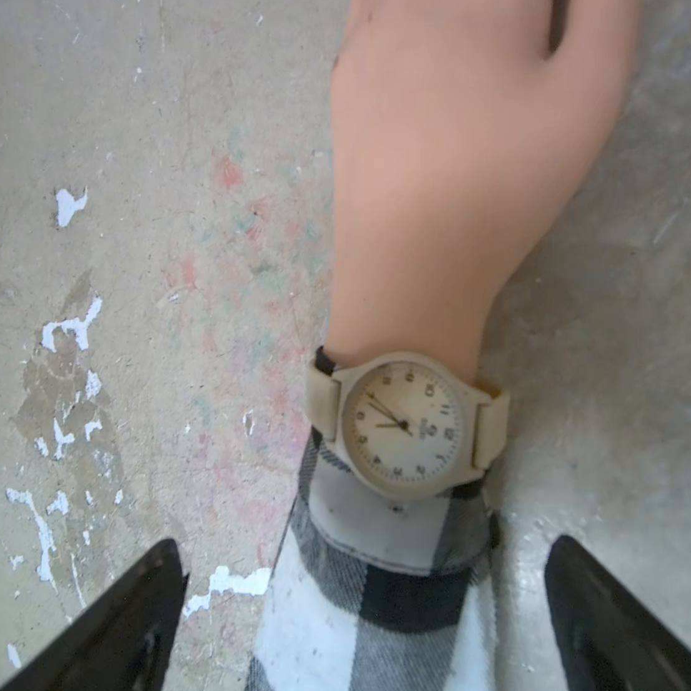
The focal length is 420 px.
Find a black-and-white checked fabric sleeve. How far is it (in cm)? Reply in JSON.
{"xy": [378, 606], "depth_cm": 10.6}
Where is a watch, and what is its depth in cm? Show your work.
Pixel: (411, 426)
Edge pixels: (312, 423), (506, 429)
Apparent size = √((506 − 312)² + (429 − 423)²) = 194 px
True size ≈ 4.9 cm
Distance from the camera = focal length × true size / apparent size = 420 × 4.9 / 194 = 10.6 cm
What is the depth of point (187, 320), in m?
0.204
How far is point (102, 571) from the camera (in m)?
0.235
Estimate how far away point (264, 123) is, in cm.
18.3
